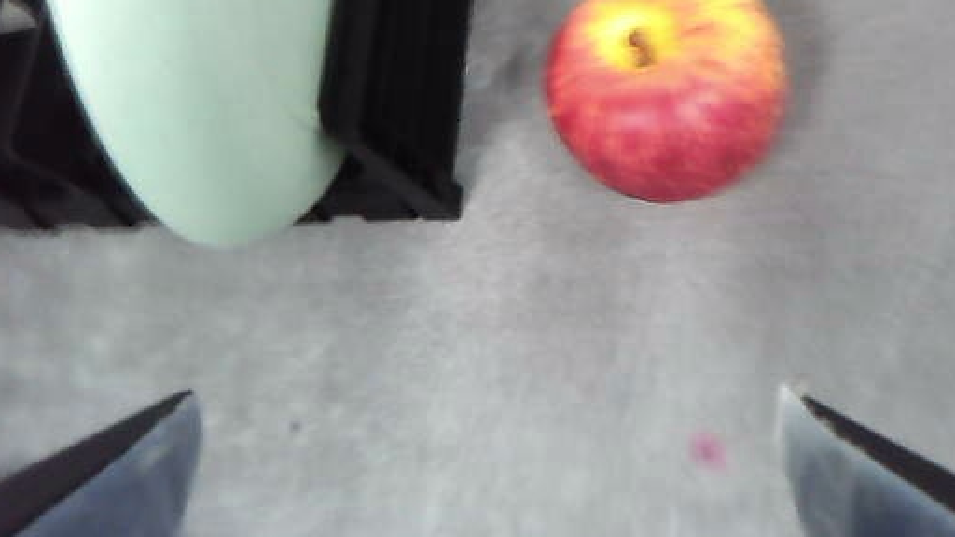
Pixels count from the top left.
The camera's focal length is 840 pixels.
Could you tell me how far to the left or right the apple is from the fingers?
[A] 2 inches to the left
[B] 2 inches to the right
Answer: [B] 2 inches to the right
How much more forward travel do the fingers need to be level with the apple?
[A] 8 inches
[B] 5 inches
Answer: [B] 5 inches
